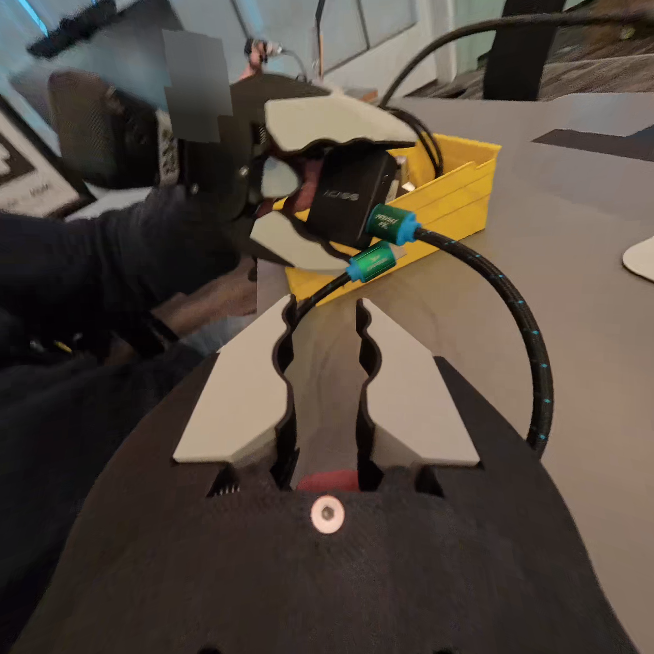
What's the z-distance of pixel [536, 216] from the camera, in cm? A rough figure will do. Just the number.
37

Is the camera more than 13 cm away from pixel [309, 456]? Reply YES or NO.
YES

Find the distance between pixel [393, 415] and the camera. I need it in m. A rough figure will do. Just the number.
0.07

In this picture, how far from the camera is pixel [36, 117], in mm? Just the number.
3425

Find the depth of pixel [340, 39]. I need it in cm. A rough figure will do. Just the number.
382

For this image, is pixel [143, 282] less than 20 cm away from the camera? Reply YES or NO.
NO

